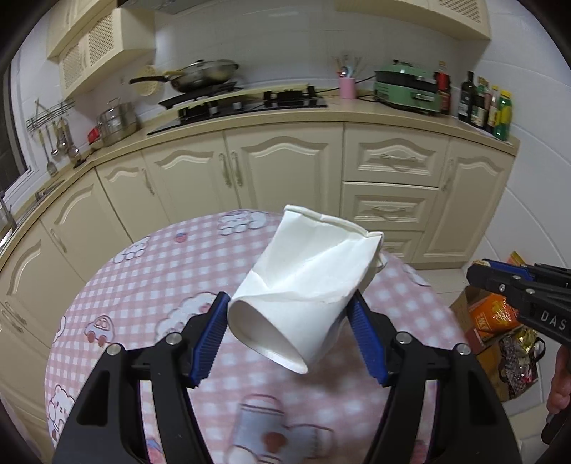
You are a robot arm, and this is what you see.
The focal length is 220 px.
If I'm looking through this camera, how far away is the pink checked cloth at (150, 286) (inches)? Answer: 9.7 inches
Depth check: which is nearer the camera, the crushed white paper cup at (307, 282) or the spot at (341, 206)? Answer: the crushed white paper cup at (307, 282)
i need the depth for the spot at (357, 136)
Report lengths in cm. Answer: 63.3 centimetres
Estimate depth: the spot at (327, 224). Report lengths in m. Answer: 0.125 metres
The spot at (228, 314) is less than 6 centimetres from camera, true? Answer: no
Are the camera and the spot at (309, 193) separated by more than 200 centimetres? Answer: no
